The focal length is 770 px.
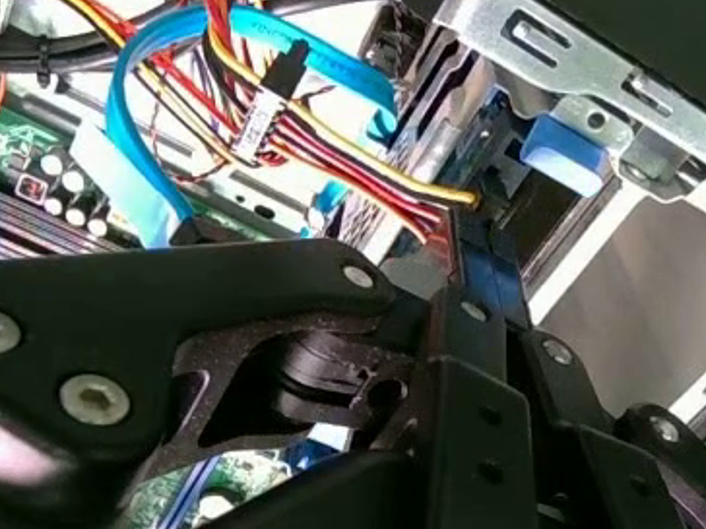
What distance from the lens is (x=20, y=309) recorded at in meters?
0.078

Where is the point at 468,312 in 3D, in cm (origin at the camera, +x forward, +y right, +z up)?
(11.9, 1.8, -0.8)

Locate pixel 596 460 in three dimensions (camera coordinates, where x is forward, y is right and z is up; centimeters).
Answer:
(9.2, 3.0, -2.4)

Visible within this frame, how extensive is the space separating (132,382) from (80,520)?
0.013 metres

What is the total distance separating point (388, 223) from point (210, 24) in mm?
56

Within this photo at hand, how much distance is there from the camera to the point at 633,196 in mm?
160

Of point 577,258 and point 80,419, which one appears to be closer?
point 80,419

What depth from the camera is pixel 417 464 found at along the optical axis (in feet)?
0.279

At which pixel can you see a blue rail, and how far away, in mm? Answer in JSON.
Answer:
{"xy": [565, 146], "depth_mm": 149}

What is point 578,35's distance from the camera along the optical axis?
0.130 m

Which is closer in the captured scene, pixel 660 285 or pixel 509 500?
pixel 509 500

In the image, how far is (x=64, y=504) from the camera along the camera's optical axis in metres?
0.069

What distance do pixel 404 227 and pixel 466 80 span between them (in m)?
0.040

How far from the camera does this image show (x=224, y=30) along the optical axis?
15.6cm

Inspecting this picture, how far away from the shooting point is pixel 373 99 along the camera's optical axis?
204mm

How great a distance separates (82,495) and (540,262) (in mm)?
124

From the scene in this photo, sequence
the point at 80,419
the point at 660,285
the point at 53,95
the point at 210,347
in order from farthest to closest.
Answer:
the point at 53,95, the point at 660,285, the point at 210,347, the point at 80,419

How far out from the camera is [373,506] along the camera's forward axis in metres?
0.081
